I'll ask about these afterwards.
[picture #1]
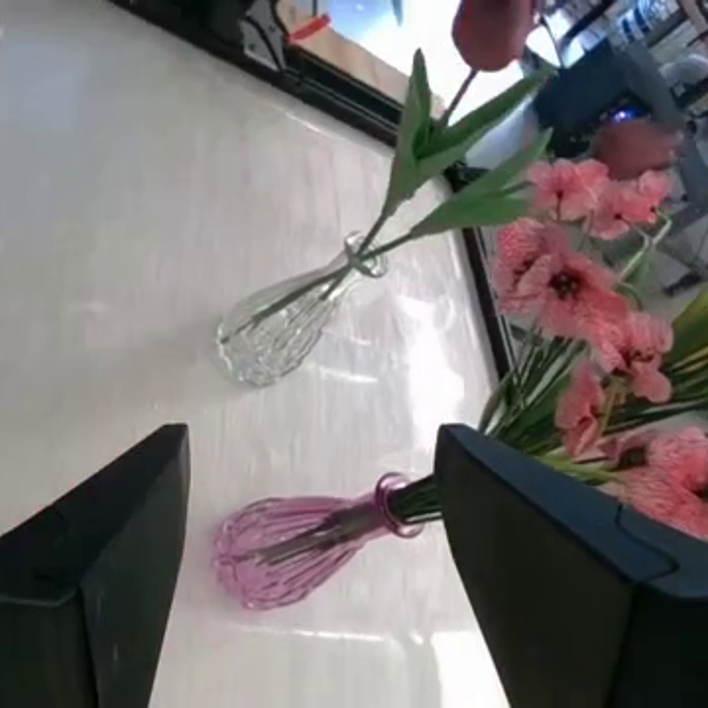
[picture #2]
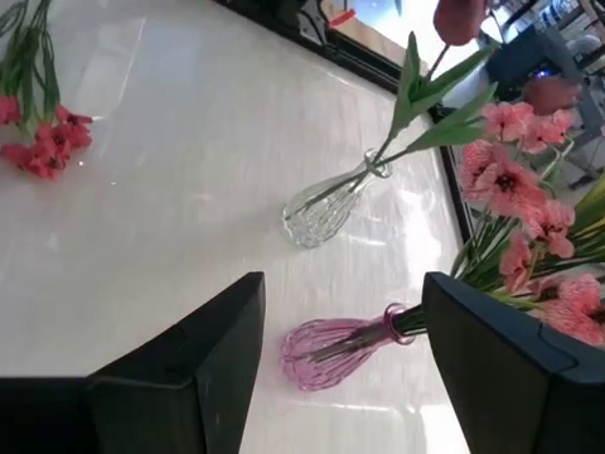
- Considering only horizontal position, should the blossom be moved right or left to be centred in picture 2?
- Left.
